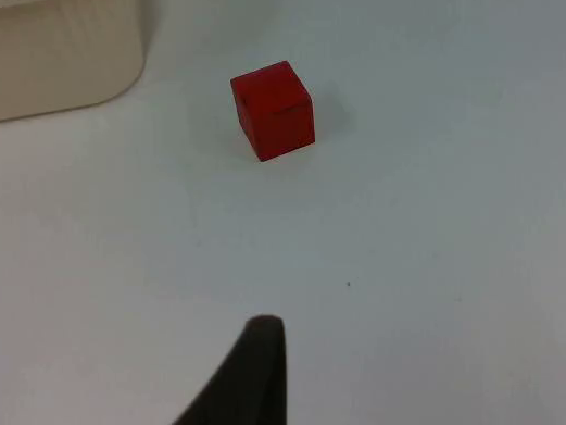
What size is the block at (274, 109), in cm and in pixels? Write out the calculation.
True size ≈ 6.6 cm
Edges: (261, 70), (289, 151)
Size in the image = √((289 - 261)² + (151 - 70)²) = 86 px
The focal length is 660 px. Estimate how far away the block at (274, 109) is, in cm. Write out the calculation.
Depth = focal length × true size / size in the image = 660 × 6.6 / 86 = 50.7 cm
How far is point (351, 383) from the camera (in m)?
0.39
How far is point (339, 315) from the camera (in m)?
0.42
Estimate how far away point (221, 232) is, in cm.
47.3
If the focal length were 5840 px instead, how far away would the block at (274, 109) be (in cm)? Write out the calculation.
Depth = focal length × true size / size in the image = 5840 × 6.6 / 86 = 448.2 cm
